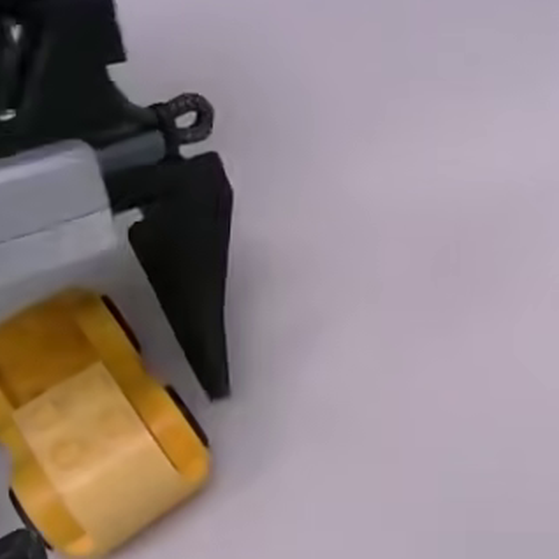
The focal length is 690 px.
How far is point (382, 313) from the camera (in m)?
0.285
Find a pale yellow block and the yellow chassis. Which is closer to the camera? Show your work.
Pale yellow block: pixel (109, 456), depth ≈ 21.1 cm
Yellow chassis: pixel (21, 357), depth ≈ 23.7 cm
Compare the depths: 21.1 < 23.7
Closer to the camera: pale yellow block
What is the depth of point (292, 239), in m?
0.301
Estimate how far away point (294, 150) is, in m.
0.327
